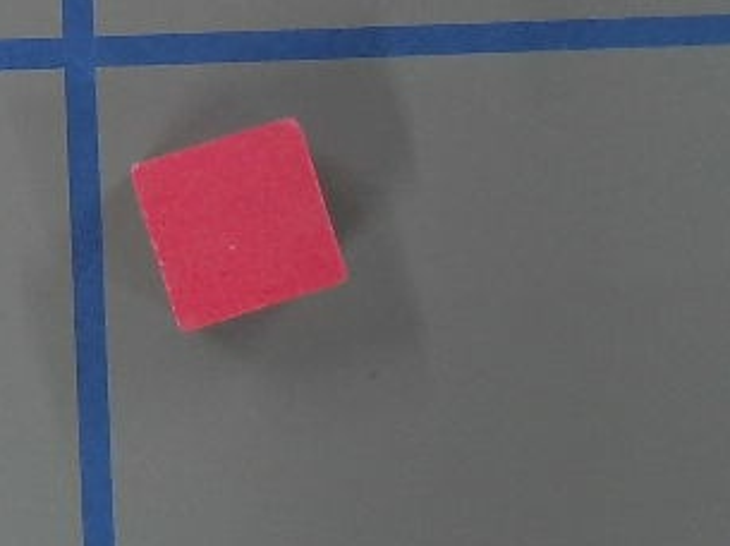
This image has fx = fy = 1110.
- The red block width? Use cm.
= 4.9
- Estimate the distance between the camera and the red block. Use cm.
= 30.7
